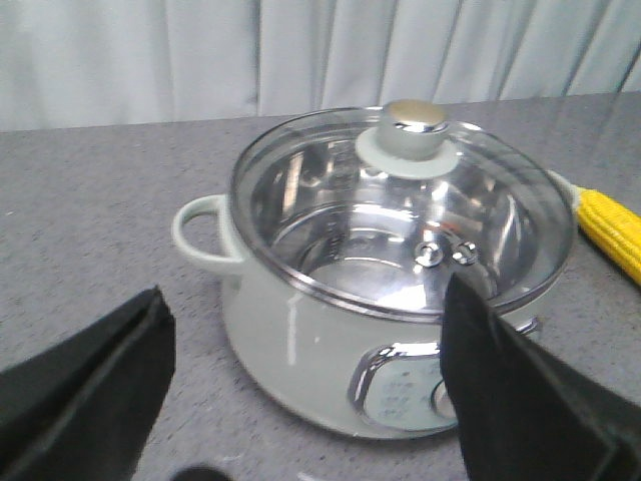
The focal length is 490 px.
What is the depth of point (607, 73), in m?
0.872
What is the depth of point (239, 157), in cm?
35.8
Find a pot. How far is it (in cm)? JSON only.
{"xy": [324, 298], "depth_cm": 26.6}
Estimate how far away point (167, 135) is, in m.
0.651
